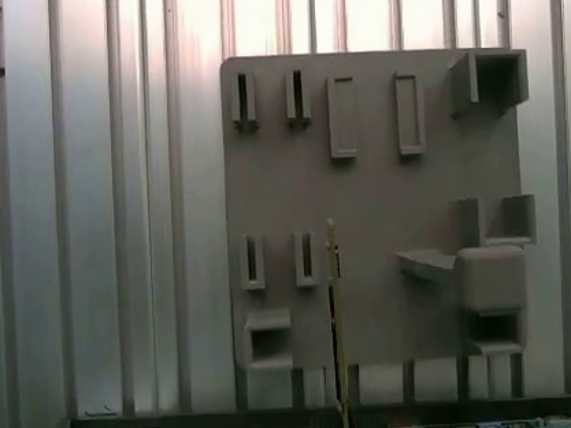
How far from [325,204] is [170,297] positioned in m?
0.126

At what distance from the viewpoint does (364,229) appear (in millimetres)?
376

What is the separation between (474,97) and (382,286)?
13.9 centimetres

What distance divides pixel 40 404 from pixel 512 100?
38.3 cm

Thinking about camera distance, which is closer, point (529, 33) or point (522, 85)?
point (522, 85)

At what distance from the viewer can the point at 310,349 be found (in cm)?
37.5

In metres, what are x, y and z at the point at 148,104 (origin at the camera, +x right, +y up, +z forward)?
(-0.095, 0.076, 0.386)

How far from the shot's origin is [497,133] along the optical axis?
37.8 cm

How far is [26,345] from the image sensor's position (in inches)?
14.96

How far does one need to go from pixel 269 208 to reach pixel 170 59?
127mm

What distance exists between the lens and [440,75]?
37.9 centimetres

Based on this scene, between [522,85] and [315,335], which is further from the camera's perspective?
[315,335]

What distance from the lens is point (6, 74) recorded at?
386 mm

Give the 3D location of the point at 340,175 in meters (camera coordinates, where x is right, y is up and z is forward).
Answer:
(0.038, 0.026, 0.377)

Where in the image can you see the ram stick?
(334, 304)

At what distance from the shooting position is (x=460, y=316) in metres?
0.374

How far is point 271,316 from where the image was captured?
1.185 ft
